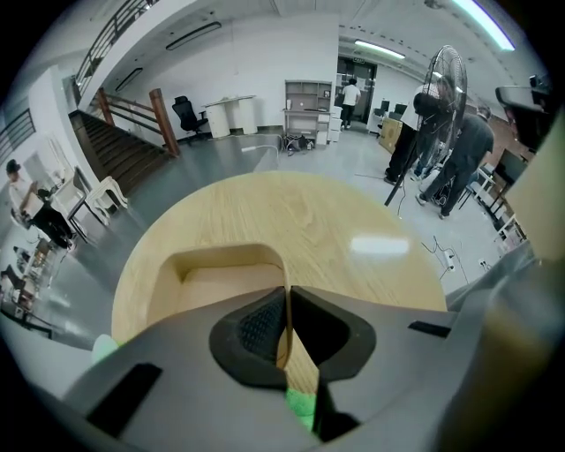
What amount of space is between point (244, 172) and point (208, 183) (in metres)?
0.381

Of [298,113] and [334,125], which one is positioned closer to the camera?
[298,113]

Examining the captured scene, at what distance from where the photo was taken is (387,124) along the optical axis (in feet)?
8.762

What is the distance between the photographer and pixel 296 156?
90.41 inches

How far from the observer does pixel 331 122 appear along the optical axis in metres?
2.661

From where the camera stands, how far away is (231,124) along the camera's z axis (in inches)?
107.23

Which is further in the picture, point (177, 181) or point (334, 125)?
point (334, 125)

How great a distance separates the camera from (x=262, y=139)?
6.959ft

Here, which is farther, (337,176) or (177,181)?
(337,176)

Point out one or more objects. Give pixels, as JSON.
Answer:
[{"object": "container", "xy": [221, 278]}]

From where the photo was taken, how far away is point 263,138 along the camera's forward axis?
2.221m

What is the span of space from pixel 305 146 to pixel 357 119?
164.89 inches

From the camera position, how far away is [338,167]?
2.053 meters

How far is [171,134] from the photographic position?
1751 mm

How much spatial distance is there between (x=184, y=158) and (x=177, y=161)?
0.118m

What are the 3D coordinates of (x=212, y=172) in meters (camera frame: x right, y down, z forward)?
(-0.827, -0.591, 1.374)

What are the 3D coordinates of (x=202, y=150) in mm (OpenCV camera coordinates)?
(-1461, -1317, 1998)

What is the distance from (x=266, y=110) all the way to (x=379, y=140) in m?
3.429
